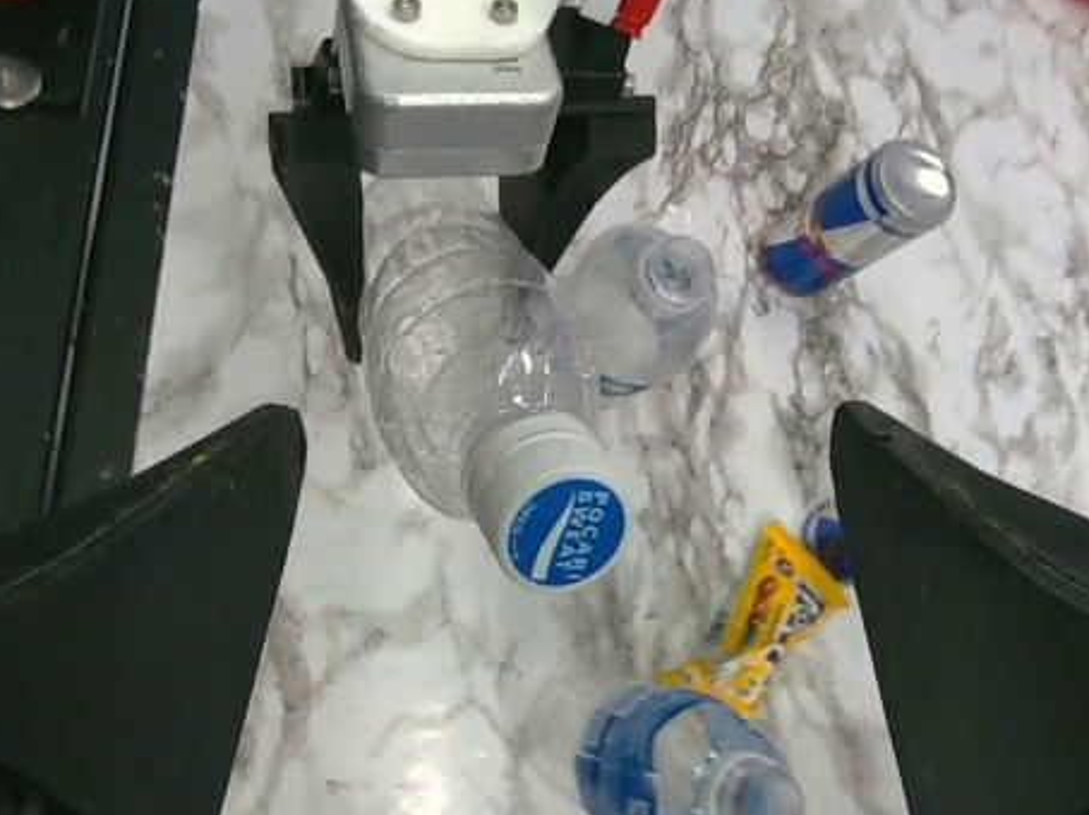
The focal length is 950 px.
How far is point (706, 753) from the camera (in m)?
0.34
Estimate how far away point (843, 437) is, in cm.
14.1
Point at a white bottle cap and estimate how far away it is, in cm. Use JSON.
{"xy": [543, 499], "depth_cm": 18.0}
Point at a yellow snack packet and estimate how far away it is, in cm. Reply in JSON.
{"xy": [790, 595], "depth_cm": 52.0}
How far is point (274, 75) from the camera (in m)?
0.55
